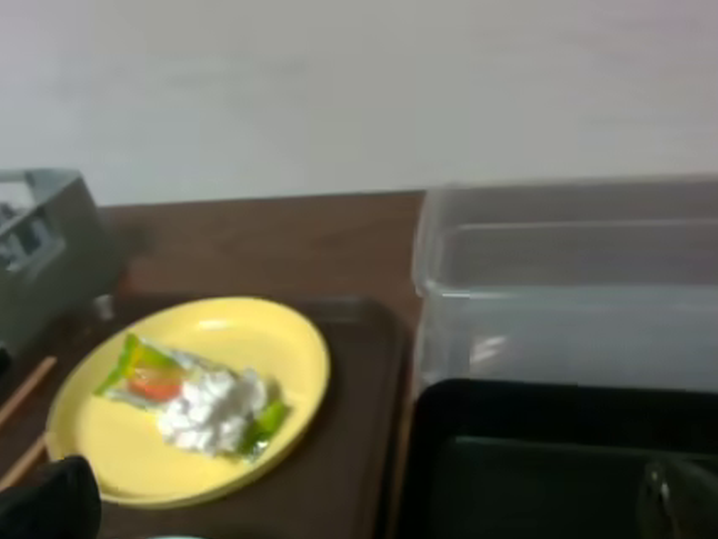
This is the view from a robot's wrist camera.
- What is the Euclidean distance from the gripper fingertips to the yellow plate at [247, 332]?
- About 34.4 centimetres
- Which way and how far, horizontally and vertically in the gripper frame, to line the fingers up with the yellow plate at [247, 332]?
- Left by 8.7 centimetres and down by 12.8 centimetres
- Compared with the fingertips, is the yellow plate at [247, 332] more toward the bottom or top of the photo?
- Top
